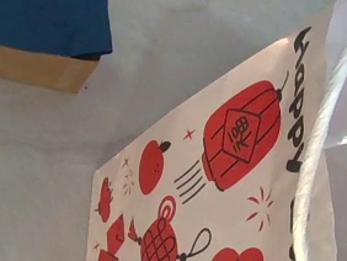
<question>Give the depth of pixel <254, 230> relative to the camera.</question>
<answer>approximately 23.0 cm</answer>
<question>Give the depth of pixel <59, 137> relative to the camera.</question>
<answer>approximately 41.3 cm</answer>
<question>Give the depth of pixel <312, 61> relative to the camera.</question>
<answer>approximately 20.5 cm</answer>
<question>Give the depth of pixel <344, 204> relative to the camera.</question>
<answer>approximately 33.1 cm</answer>
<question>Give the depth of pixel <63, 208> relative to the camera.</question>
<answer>approximately 39.1 cm</answer>
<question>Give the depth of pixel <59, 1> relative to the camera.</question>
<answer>approximately 41.6 cm</answer>
